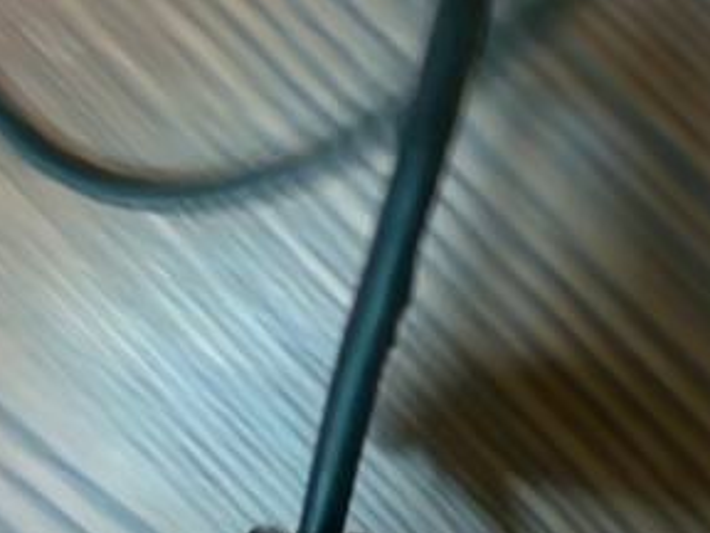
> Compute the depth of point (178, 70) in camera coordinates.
10.7 centimeters
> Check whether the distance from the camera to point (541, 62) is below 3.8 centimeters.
no
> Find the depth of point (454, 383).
10.6 centimeters
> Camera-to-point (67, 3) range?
11.0 centimeters
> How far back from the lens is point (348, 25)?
9.8 centimeters
